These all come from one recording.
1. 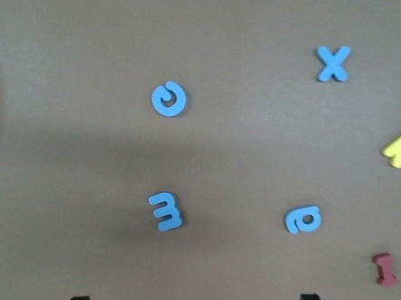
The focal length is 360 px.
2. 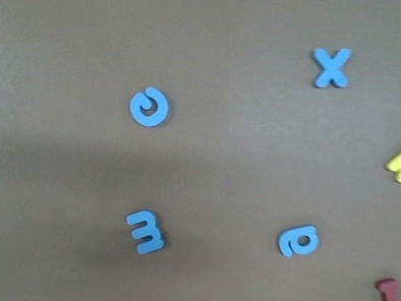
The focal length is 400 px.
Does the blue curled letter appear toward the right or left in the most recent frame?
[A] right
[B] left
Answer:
A
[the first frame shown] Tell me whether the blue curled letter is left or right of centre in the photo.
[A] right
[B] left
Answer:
A
